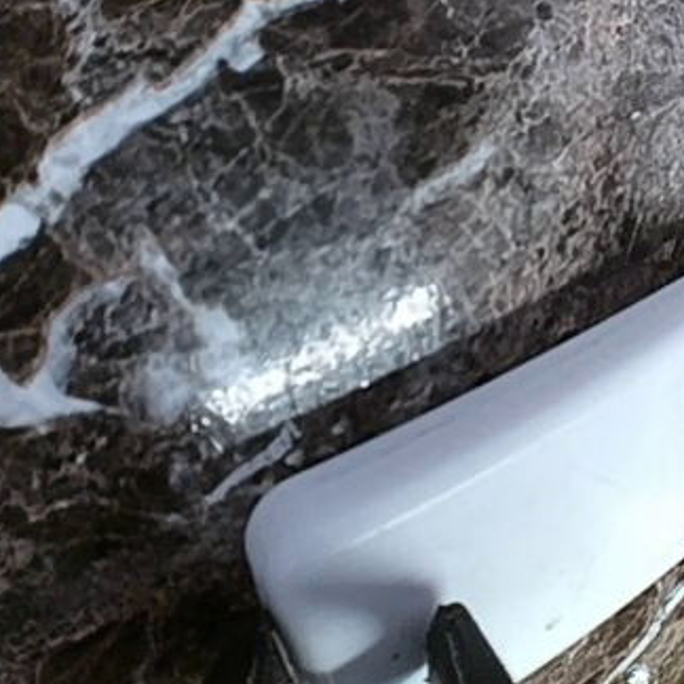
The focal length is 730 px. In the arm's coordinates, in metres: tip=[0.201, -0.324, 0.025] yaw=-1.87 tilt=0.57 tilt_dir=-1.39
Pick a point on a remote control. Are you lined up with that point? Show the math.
Remote control: pixel (568, 484)
Going straight down, the gripper lands at: (355, 638)
Gap right in the picture ~ 0.033 m
Gap up in the picture ~ 0.018 m
Picture right, in the arm's axes = (cos(yaw), sin(yaw)) = (cos(-1.87), sin(-1.87)) = (-0.295, -0.956)
Picture up, in the arm's axes = (-sin(yaw), cos(yaw)) = (0.956, -0.295)
Move = gap right * picture right + gap up * picture up = 0.033 * (-0.295, -0.956) + 0.018 * (0.956, -0.295) = (0.007, -0.037) m
Goal = tip + move = (0.201, -0.324) + (0.007, -0.037) = (0.208, -0.361) m
Distance to move = sqrt(0.007**2 + (-0.037)**2) = 0.038 m
Lined up (within 0.02 m)? 0.038 >= 0.02, so no
